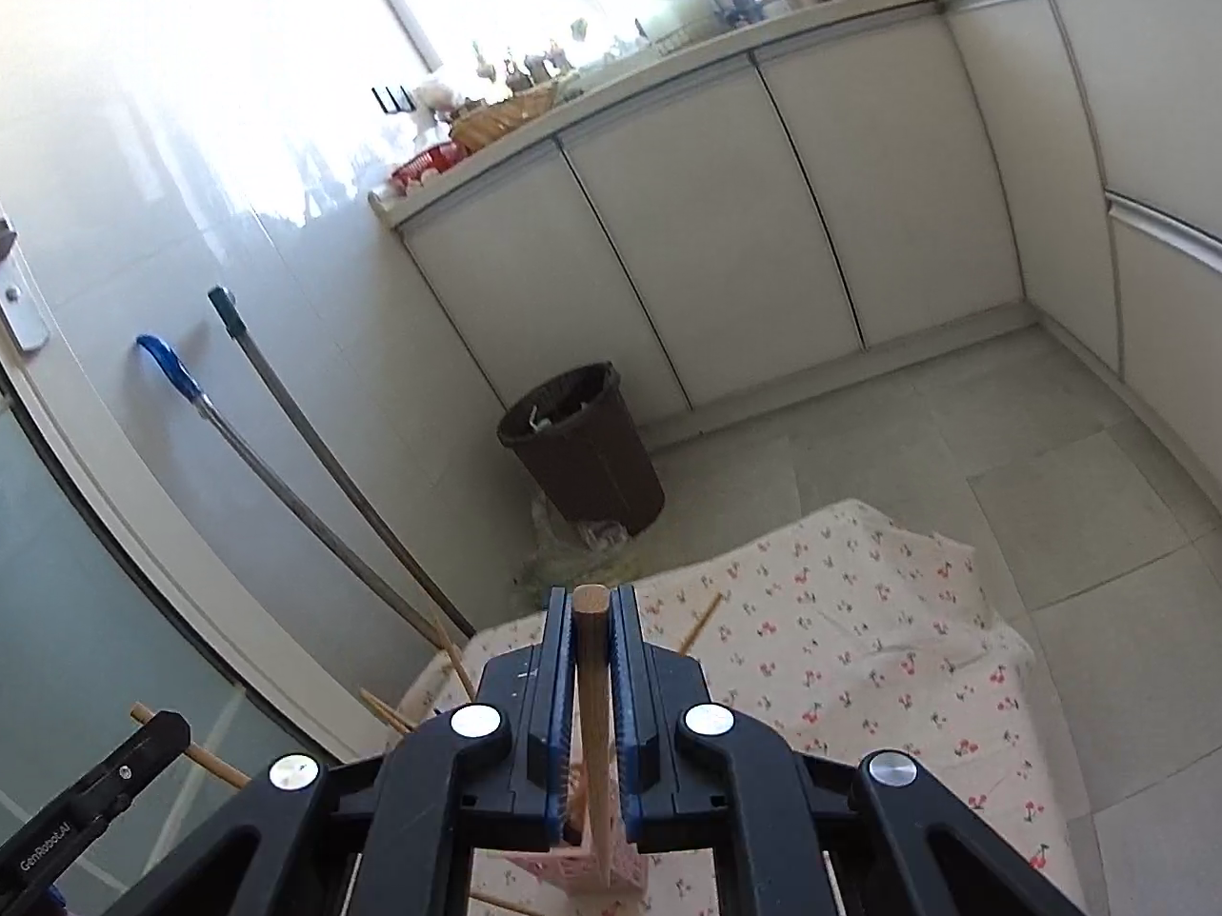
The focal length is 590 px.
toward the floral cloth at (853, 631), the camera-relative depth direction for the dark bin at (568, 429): closer
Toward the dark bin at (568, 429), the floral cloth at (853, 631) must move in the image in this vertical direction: up.
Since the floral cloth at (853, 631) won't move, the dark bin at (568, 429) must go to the right in the image to meet it.
